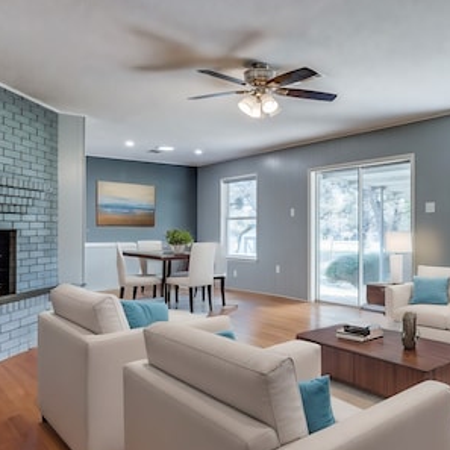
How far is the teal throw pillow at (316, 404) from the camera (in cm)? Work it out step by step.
Opposite edges: (313, 378), (324, 429)
Actual size ≈ 16.3 cm
Apparent size = √((324 − 313)² + (429 − 378)²) = 52 px
Focal length ≈ 440 px
Distance = focal length × actual size / apparent size = 440 × 16.3 / 52 = 137.9 cm
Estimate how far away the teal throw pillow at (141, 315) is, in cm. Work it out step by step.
Opposite edges: (124, 314), (168, 313)
Actual size ≈ 25.9 cm
Apparent size = √((168 − 124)² + (314 − 313)²) = 44 px
Distance = focal length × actual size / apparent size = 440 × 25.9 / 44 = 259.0 cm
